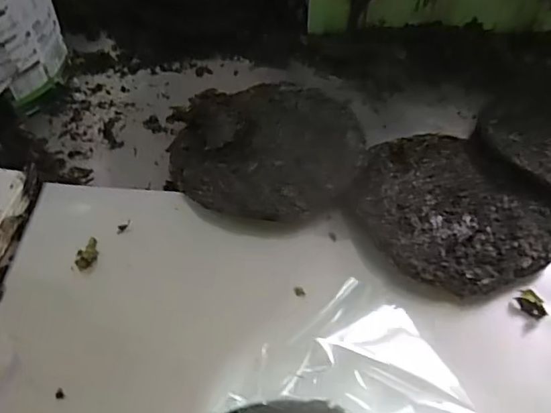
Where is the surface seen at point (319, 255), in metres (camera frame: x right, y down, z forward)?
(0.041, 0.045, 0.497)

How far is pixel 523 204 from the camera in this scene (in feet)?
1.72

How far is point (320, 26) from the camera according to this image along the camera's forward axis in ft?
2.32

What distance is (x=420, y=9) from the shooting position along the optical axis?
698mm

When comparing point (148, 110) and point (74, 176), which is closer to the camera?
point (74, 176)

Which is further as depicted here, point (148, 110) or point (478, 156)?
point (148, 110)

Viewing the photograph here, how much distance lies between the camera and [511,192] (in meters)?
0.53

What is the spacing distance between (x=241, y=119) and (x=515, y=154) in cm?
28.6

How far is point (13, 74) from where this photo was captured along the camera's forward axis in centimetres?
57.0

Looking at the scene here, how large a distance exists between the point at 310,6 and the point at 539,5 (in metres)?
0.31

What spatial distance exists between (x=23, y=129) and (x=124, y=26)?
0.687 ft

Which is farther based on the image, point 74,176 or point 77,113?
point 77,113

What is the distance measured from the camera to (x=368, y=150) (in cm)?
56.3

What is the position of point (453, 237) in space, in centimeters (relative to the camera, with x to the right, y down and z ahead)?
(16.5, 2.8, 49.3)

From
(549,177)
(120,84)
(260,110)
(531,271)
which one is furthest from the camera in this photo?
(120,84)

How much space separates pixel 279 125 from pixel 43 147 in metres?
0.26

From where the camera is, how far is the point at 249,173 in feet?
1.75

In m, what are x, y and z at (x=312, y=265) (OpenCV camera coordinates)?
(0.034, 0.055, 0.494)

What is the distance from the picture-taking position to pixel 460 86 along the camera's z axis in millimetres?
663

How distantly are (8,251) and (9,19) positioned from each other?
0.23 meters

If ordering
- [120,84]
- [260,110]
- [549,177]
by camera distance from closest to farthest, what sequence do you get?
[549,177] → [260,110] → [120,84]

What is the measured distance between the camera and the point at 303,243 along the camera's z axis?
0.50 meters

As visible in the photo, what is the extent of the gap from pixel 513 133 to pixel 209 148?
32.4 centimetres
